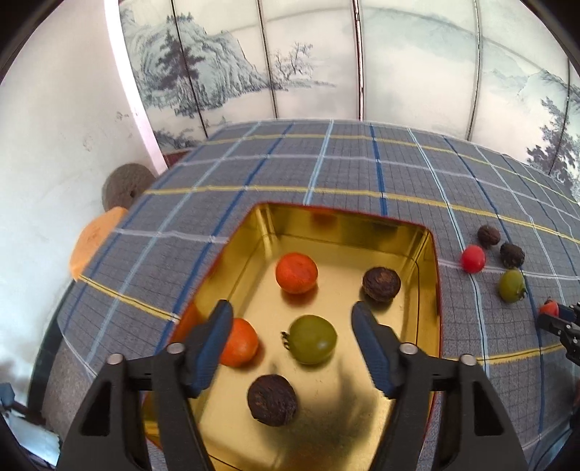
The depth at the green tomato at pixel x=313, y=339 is 14.4cm.
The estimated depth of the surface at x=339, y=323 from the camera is 18.0cm.
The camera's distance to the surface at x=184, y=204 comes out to 33.0cm.
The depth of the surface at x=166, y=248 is 26.6cm.
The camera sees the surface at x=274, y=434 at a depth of 12.2cm.
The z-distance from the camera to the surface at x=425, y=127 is 70.7cm.
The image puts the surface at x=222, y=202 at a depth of 31.7cm.
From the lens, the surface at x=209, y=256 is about 24.8cm away.
